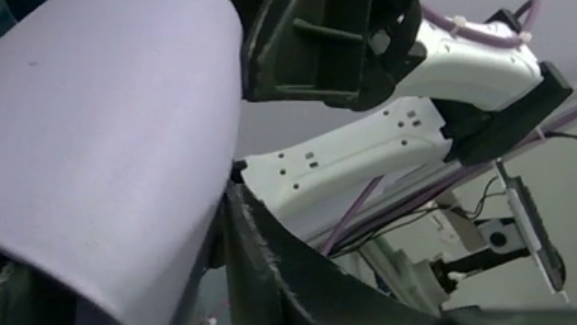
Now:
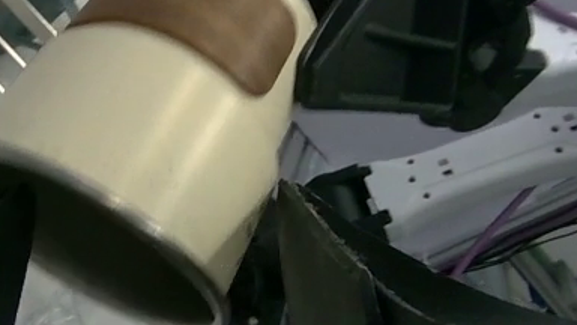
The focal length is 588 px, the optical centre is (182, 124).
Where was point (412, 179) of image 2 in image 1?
[283, 172]
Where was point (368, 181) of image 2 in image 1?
[244, 174]
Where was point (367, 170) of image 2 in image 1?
[243, 164]
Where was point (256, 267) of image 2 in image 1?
hidden
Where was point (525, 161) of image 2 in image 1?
[376, 155]
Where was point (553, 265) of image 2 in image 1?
[394, 254]
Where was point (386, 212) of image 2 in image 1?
[259, 203]
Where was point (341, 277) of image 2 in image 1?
on the gripper
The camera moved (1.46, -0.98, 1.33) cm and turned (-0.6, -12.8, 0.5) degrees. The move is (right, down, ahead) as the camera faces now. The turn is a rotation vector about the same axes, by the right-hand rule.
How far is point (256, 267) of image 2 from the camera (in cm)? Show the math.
In image 1: hidden, so can't triangulate
Depth by eye ≈ 58.5 cm
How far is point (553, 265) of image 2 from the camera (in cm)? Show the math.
In image 1: (394, 254)
Lens distortion: too large to triangulate
Depth by eye ≈ 136.0 cm
